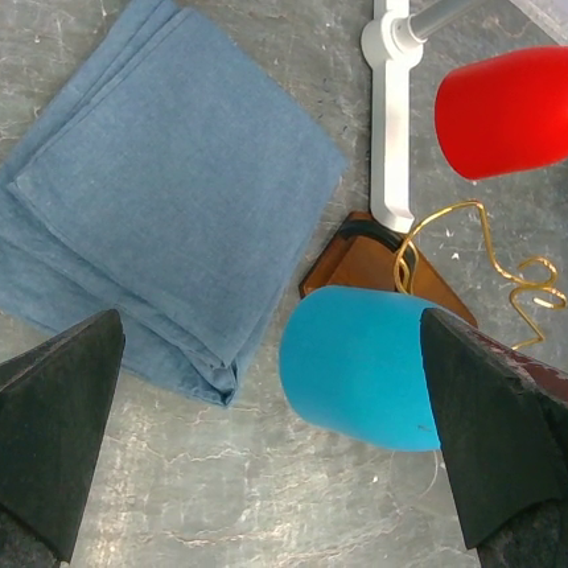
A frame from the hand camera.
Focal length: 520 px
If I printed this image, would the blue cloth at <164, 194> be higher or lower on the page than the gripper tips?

higher

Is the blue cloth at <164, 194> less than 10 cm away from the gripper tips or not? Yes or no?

no

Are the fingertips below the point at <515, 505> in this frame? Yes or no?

no

